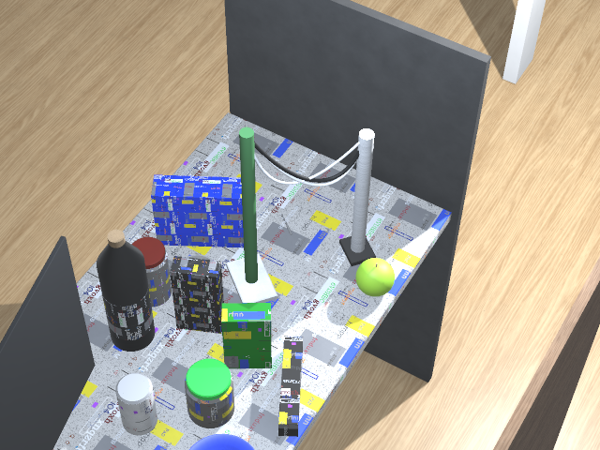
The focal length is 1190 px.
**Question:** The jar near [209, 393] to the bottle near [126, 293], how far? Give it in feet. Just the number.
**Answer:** 0.8

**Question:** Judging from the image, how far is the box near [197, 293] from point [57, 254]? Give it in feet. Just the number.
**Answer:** 1.6

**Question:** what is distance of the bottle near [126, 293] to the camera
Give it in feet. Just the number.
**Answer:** 7.2

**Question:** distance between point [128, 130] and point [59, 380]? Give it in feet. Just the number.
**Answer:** 5.9

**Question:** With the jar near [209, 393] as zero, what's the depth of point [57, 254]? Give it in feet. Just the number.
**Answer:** -1.0

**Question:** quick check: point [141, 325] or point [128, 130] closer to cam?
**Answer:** point [141, 325]

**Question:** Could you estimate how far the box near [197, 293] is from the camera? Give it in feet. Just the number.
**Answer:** 7.4

